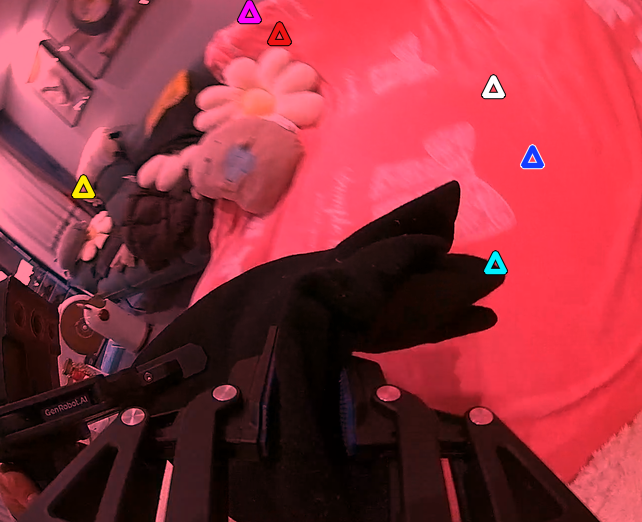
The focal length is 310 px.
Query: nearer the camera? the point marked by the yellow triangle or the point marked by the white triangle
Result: The point marked by the white triangle.
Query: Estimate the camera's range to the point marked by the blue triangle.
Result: Approximately 39.2 centimetres.
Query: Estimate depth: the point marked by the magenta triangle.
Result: Approximately 99.0 centimetres.
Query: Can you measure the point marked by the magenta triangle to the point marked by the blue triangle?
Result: Approximately 127.2 centimetres.
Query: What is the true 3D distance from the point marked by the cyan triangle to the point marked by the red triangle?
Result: Approximately 120.3 centimetres.
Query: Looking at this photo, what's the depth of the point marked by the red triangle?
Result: Approximately 100.4 centimetres.
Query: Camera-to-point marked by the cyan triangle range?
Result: Approximately 34.4 centimetres.
